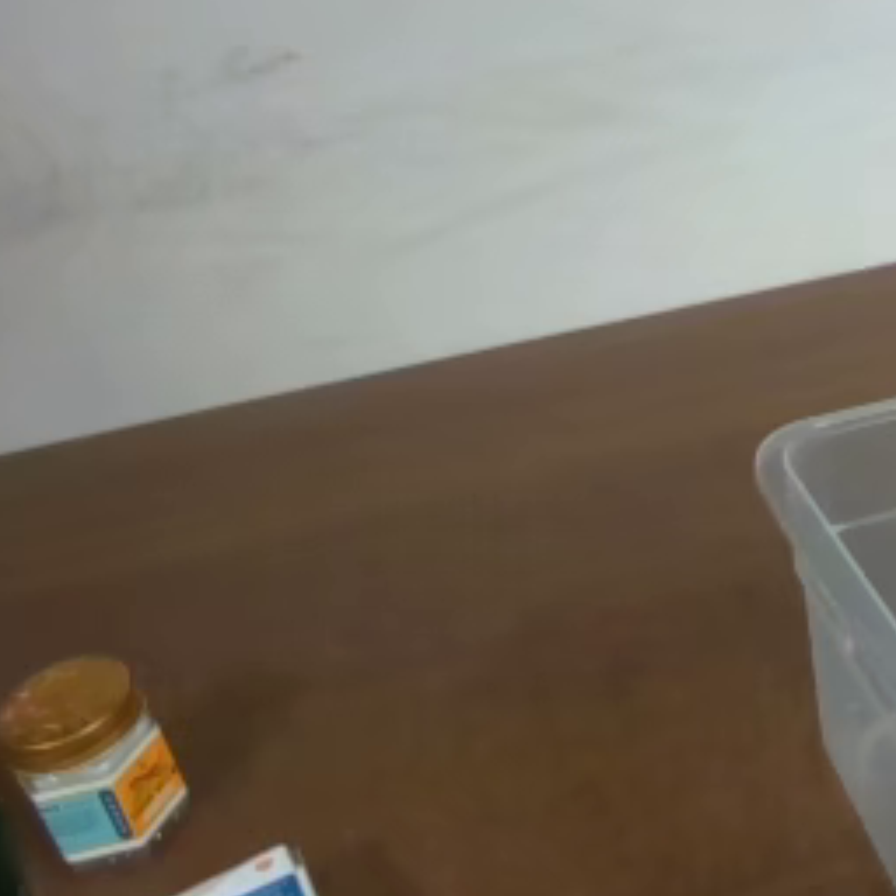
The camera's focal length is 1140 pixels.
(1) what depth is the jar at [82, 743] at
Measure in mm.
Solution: ~313 mm.
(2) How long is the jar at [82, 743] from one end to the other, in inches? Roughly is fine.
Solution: ~2 in.
